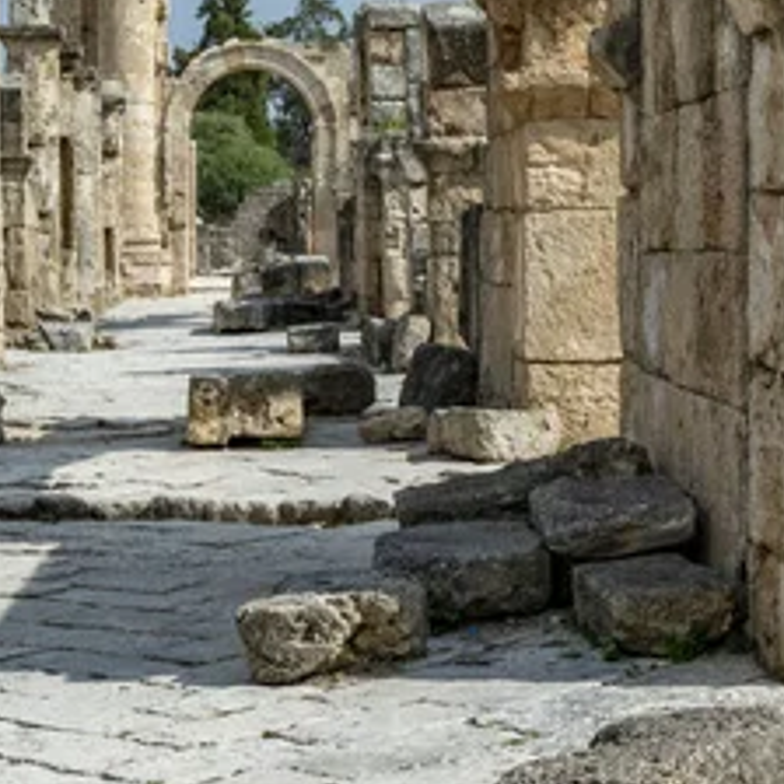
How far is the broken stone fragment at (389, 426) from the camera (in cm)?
1330.9
